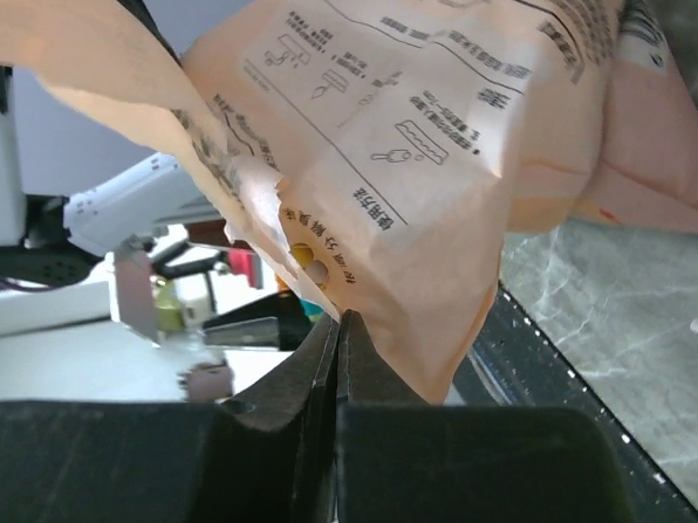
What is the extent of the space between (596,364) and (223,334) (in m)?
0.718

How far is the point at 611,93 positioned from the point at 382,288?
11.1 centimetres

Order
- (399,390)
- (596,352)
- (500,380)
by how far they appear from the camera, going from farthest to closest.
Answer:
1. (500,380)
2. (596,352)
3. (399,390)

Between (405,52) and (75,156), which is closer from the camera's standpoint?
(405,52)

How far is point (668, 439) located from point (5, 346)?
3411mm

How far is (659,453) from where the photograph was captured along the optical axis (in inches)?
8.23

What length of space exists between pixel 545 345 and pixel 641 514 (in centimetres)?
9.4

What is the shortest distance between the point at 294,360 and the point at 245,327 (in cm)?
78.3

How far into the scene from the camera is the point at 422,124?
0.510 feet

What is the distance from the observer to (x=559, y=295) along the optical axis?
25.5 cm

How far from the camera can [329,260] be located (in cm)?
14.8

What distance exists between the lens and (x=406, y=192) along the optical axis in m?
0.146

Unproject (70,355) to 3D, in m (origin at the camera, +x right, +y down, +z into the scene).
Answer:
(-1.657, 0.558, 2.767)

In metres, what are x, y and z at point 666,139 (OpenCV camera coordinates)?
(0.113, -0.043, 0.159)

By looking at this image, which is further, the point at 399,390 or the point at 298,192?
the point at 298,192

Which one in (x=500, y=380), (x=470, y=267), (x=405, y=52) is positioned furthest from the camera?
(x=500, y=380)

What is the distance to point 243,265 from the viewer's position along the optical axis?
5.026 feet

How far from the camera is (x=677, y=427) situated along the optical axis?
198mm

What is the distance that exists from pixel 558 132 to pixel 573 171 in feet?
0.055

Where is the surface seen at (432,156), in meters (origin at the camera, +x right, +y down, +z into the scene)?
(0.027, -0.034, 0.149)

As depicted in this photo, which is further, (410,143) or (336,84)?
(336,84)

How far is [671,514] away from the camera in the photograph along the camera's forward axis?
0.206 metres

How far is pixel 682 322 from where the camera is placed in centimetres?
18.9
